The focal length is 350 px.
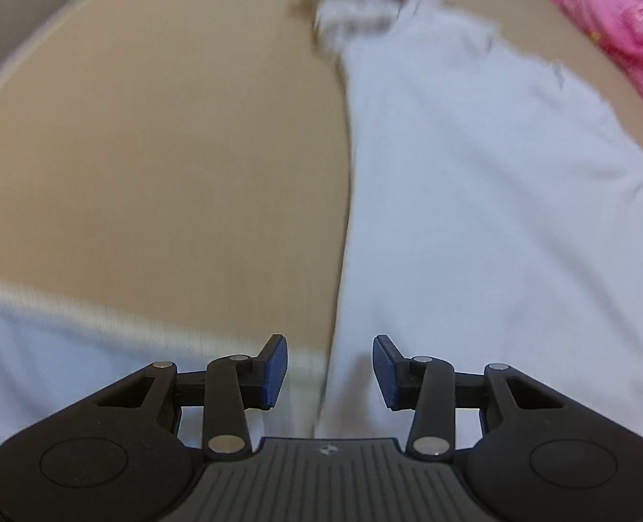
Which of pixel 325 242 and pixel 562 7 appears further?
pixel 562 7

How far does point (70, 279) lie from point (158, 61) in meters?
0.24

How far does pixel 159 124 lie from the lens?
0.864ft

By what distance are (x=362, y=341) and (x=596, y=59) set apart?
3.748 ft

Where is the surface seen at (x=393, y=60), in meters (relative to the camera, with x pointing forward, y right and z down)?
(0.339, 0.077, -0.225)

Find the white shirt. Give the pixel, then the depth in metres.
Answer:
[482, 180], 0.280 metres

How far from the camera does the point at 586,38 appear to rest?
0.74 meters

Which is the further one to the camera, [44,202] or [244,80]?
[244,80]

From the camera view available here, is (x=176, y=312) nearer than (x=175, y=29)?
Yes

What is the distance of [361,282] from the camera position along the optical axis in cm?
23.3

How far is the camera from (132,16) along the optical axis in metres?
0.33

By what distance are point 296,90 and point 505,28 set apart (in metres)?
0.58

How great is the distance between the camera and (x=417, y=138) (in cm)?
28.9

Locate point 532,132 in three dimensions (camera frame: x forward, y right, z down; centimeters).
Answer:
(33.3, 24.2, -15.1)

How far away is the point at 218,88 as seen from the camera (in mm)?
291

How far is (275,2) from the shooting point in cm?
38.0

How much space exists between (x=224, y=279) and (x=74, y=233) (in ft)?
0.41

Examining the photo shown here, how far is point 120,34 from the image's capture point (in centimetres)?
30.8
